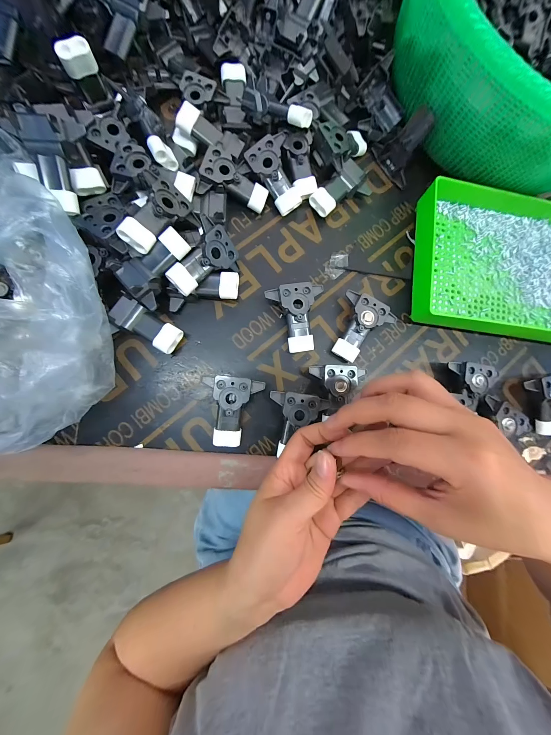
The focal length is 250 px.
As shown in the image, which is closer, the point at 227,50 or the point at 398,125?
the point at 227,50

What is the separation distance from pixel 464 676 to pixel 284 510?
0.160m

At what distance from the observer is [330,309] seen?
27.4 centimetres

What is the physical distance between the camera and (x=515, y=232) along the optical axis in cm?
29.0

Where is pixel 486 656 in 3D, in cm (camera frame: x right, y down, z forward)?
(15.1, 20.8, 18.2)

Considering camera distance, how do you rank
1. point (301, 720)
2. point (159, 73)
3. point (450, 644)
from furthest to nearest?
point (159, 73)
point (450, 644)
point (301, 720)

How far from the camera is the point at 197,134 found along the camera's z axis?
249mm

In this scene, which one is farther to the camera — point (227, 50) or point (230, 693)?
point (227, 50)

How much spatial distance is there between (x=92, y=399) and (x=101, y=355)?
0.036 m

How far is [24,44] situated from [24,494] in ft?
3.625

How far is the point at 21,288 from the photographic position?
195mm

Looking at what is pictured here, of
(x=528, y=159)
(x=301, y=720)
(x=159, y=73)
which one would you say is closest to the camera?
(x=301, y=720)

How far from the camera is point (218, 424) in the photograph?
0.236 metres

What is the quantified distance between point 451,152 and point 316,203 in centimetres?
14.6

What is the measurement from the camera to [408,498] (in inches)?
6.31

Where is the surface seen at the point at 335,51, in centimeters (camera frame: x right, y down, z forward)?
(5.9, -31.2, 25.0)

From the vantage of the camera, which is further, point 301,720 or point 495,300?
point 495,300

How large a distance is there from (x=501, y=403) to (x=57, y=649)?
138.7 centimetres

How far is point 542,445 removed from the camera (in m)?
0.294

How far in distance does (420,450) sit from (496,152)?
29.8 centimetres

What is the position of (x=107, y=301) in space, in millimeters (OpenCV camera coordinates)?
(-164, -64, 248)

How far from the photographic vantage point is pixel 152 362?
247mm

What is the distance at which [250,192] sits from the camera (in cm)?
25.8
